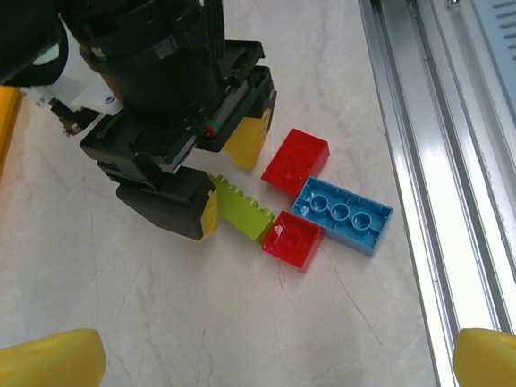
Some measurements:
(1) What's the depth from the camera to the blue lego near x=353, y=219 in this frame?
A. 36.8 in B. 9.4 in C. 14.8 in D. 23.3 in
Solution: B
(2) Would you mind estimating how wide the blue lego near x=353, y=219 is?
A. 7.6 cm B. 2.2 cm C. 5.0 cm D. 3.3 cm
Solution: D
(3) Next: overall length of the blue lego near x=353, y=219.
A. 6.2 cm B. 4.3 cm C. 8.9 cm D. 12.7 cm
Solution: A
